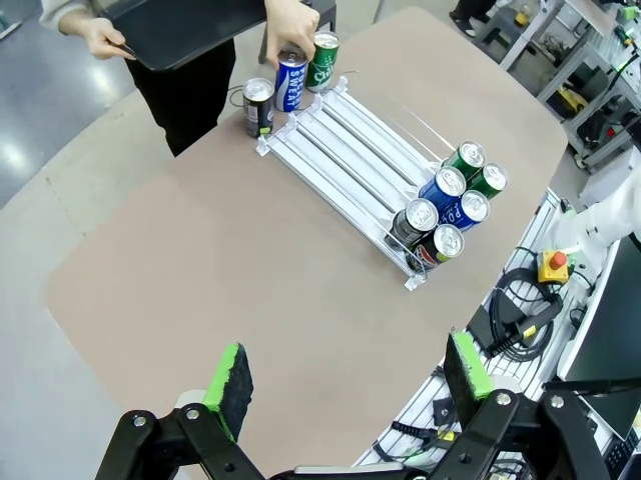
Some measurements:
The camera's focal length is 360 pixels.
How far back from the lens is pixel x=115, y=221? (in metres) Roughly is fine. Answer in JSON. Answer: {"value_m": 0.57}
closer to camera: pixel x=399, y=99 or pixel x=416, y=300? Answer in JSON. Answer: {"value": "pixel x=416, y=300"}
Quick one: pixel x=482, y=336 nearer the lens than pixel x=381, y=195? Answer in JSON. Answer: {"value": false}
